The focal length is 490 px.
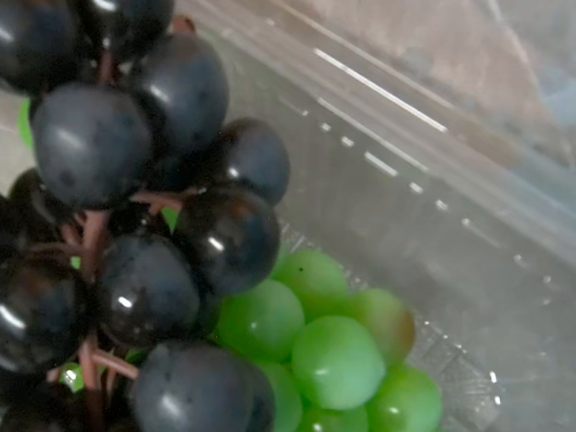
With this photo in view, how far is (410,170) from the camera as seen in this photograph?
0.554 feet

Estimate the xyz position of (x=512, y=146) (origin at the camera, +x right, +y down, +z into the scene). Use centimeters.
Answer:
(6.2, -1.7, 16.9)

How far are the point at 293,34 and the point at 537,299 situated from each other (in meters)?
0.11

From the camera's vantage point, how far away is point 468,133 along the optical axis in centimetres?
17.1

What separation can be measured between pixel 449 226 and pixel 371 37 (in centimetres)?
6.2

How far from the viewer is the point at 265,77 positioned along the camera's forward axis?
179mm

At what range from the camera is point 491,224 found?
0.16 metres

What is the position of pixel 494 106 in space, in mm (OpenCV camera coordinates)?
(58, -28, 172)

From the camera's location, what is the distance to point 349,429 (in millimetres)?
119

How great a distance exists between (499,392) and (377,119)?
0.08 metres

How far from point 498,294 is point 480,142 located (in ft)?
0.14

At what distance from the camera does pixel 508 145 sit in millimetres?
169

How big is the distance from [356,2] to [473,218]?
0.07 metres

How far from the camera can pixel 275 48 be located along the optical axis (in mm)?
182

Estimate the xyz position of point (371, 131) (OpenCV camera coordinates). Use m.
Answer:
(0.023, -0.024, 0.173)

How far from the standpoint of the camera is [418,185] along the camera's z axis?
0.17m

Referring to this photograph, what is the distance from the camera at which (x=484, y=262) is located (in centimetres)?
16.1
